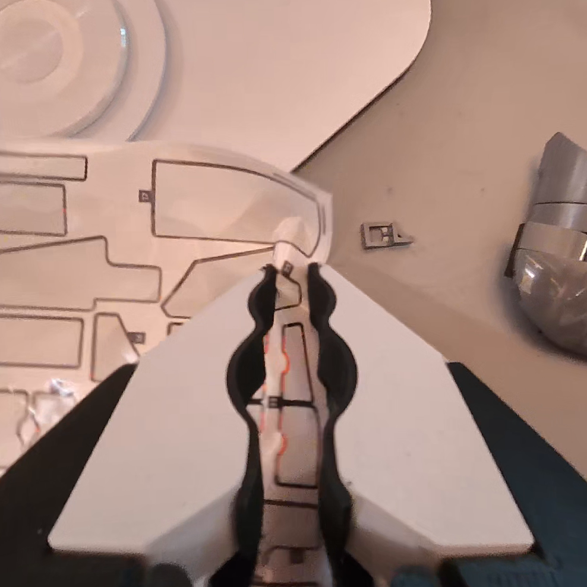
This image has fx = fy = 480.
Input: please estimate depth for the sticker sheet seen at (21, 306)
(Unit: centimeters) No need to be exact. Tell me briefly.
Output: The distance between the lens and the sticker sheet seen at (21, 306) is 15cm.
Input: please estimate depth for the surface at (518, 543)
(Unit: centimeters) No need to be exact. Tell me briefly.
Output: The distance between the lens and the surface at (518, 543) is 6cm.
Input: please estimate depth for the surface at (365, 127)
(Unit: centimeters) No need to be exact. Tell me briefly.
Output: The distance between the lens and the surface at (365, 127) is 16cm.
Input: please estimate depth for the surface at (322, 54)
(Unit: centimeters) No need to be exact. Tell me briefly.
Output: The distance between the lens and the surface at (322, 54) is 16cm.
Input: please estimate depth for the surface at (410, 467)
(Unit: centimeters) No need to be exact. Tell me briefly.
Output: The distance between the lens and the surface at (410, 467) is 7cm.
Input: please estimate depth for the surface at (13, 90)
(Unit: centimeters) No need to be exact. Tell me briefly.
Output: The distance between the lens and the surface at (13, 90) is 16cm.
